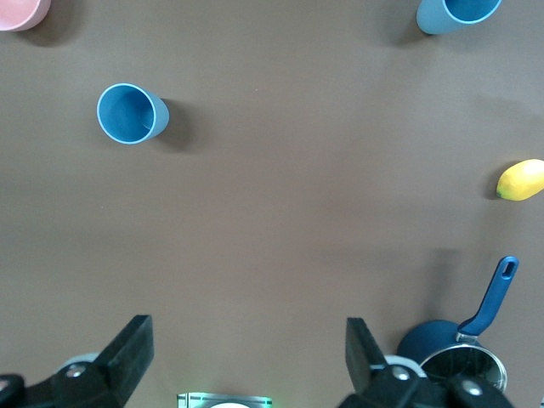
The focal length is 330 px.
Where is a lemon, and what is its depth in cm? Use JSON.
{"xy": [522, 180], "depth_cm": 52.4}
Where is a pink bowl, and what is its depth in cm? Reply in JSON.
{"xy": [19, 14], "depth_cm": 48.8}
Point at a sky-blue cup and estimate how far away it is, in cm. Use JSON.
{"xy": [133, 115], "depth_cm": 51.5}
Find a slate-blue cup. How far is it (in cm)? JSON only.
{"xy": [444, 348], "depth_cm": 55.2}
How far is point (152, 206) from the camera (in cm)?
57.8
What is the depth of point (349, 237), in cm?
59.7
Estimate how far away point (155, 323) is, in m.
0.638
